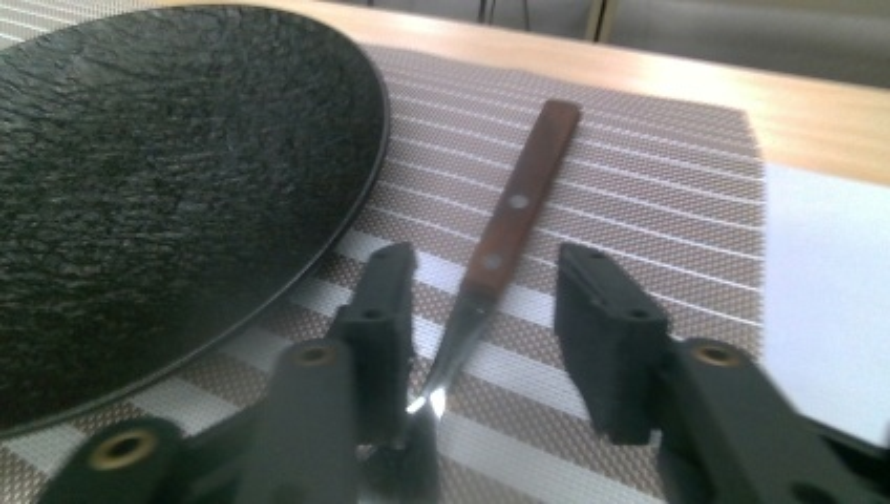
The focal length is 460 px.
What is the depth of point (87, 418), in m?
0.118
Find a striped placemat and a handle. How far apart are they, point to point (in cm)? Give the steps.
Striped placemat: pixel (655, 198), depth ≈ 16.3 cm
Handle: pixel (498, 248), depth ≈ 14.4 cm
Offset across the image ≈ 6.2 cm
Depth offset = 16.3 - 14.4 = 1.9 cm
Distance = sqrt(offset across the image^2 + depth offset^2) = sqrt(6.2^2 + 1.9^2) = 6.5 cm
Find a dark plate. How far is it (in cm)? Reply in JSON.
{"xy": [196, 116], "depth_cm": 19.0}
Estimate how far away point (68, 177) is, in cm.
17.3
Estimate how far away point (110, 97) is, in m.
0.199
